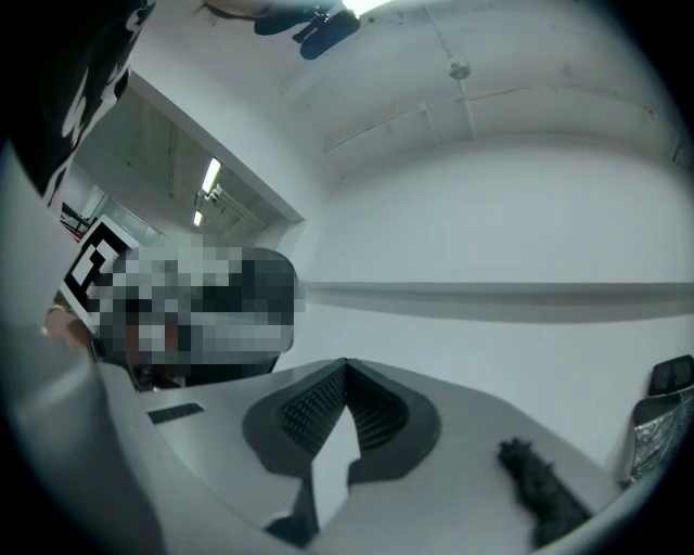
1. Check whether the spot at 350,289 lies at a greater depth than the spot at 465,335. Write 1 for yes and 0 for no.
1
2. Which one's further back, the spot at 223,216 or the spot at 488,350?
the spot at 223,216
3. The spot at 390,282 is how far from the camera?
956 millimeters
4. depth from camera for the spot at 459,172
1042 millimeters
